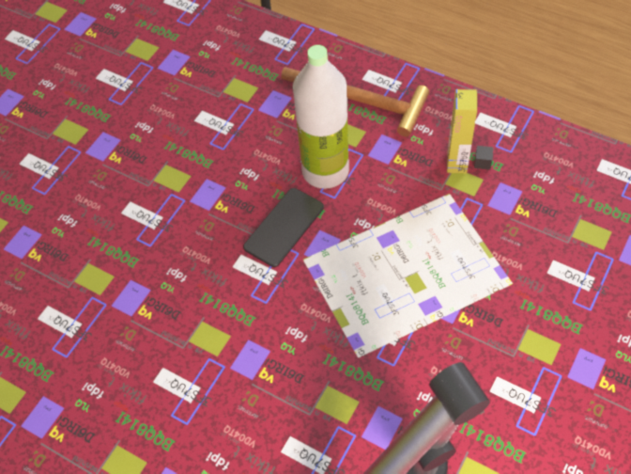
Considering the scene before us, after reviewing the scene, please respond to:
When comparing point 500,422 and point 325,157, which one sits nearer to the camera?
point 500,422

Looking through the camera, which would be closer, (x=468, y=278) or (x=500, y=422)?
(x=500, y=422)

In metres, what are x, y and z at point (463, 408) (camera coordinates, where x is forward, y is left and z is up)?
(1.052, -0.181, -0.209)

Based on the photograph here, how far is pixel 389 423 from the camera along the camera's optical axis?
53.32 inches

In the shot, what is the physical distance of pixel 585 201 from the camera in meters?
1.551

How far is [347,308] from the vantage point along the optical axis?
146.4 centimetres

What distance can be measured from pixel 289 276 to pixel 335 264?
83 mm

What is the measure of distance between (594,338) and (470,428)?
0.262 metres

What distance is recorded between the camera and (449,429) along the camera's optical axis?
3.674 ft

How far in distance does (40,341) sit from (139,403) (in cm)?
21.3

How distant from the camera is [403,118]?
1644mm

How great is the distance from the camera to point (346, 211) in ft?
5.139

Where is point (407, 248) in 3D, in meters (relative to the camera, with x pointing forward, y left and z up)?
(1.518, -0.163, -0.021)

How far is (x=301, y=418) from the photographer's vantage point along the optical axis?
136.7 centimetres

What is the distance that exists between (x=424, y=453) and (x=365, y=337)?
30.0 centimetres

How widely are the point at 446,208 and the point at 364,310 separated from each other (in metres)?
0.254

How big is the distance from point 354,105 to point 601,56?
137.9cm

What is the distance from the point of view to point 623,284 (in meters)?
1.460

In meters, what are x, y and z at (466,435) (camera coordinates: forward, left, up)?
(1.338, -0.234, -0.308)

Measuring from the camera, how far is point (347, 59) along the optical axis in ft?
5.769
